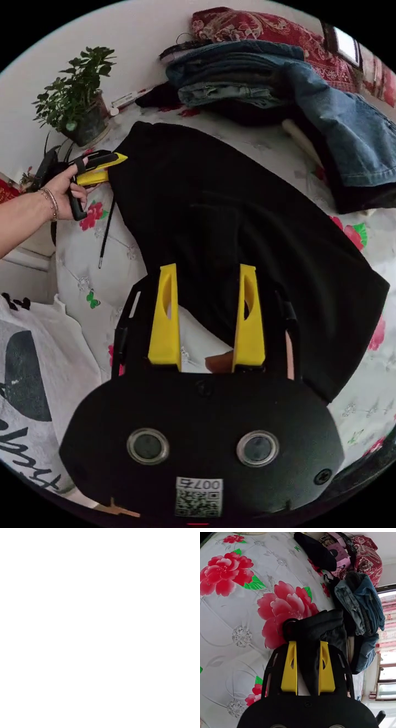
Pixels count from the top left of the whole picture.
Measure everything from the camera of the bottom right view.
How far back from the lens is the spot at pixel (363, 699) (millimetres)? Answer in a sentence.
The camera is separated from the spot at pixel (363, 699) by 1107 mm.
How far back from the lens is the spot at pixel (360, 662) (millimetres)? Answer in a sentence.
The camera is separated from the spot at pixel (360, 662) by 356 mm.
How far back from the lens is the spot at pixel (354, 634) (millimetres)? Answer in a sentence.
The camera is separated from the spot at pixel (354, 634) by 344 mm.
